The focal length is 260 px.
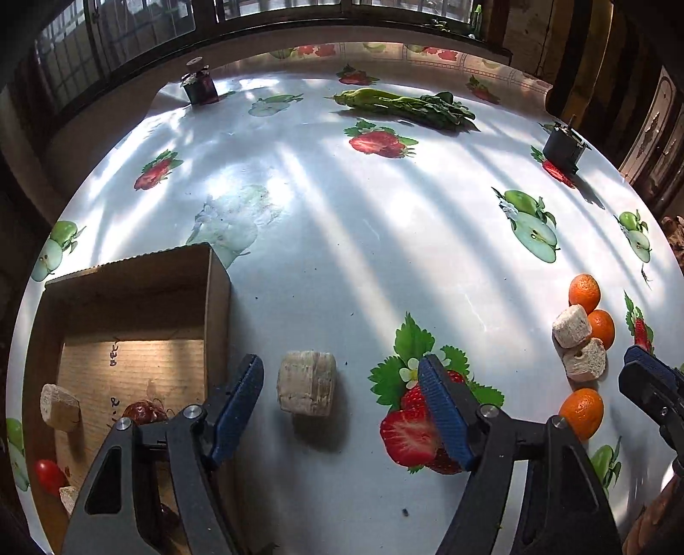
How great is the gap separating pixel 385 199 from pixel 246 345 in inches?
5.81

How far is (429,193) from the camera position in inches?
8.01

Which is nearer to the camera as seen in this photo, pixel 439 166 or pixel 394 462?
pixel 394 462

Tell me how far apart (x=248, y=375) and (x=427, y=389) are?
75 millimetres

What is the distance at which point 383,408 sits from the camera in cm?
12.5

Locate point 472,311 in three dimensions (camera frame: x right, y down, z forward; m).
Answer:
(0.083, 0.015, 0.151)

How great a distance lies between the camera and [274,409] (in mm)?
125

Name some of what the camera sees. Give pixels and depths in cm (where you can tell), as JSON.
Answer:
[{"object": "pale beige chunk", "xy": [307, 383], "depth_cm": 10.9}, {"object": "open cardboard box", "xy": [128, 308], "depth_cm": 14.6}, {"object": "dark red fruit", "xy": [143, 412], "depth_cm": 9.5}, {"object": "small red tomato", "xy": [48, 474]}, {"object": "fruit-print tablecloth", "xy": [342, 214], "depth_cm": 18.9}]

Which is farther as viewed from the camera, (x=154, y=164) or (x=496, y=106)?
(x=496, y=106)

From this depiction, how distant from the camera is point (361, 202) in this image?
0.196m

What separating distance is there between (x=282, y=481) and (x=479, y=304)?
0.156 meters

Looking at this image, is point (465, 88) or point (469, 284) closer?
point (469, 284)

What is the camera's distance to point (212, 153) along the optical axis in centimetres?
24.5

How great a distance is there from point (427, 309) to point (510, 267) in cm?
8.1

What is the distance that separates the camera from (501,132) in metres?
0.287

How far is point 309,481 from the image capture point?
106 millimetres

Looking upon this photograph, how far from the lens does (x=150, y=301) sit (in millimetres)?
149

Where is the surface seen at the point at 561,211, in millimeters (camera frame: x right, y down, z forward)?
(243, -84, 206)
